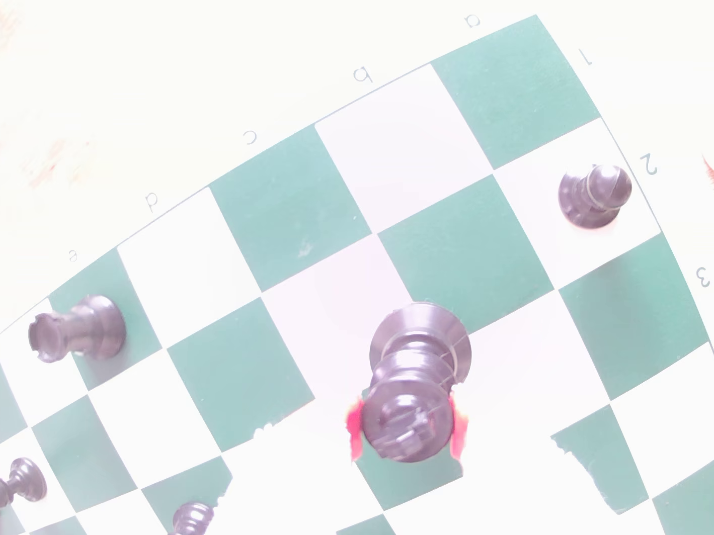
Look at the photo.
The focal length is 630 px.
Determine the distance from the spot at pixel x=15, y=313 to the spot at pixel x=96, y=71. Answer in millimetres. 94
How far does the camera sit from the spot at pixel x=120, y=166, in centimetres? 18.9
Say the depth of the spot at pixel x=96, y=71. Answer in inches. 7.6
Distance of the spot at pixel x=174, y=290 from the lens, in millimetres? 186
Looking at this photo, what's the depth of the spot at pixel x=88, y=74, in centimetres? 19.3
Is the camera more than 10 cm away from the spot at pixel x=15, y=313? Yes
